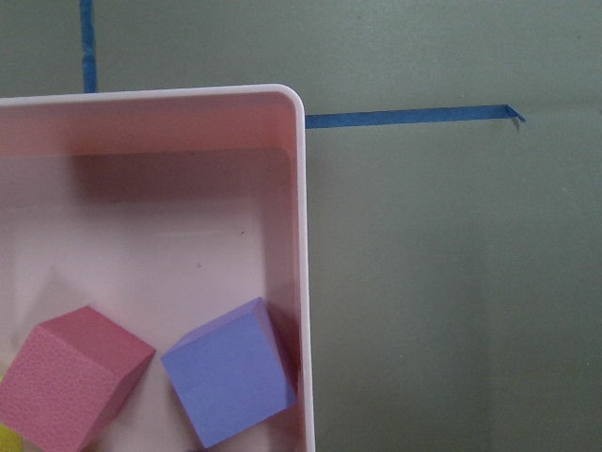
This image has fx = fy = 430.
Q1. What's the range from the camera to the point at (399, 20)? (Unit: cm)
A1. 32.3 cm.

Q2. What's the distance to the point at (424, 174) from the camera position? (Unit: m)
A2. 0.321 m.

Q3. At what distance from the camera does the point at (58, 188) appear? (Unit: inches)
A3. 12.8 in.

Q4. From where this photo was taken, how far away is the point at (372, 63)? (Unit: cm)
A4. 32.3 cm.

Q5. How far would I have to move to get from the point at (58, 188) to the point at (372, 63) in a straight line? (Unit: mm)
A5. 251 mm.

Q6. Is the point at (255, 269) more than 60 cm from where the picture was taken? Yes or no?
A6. No.

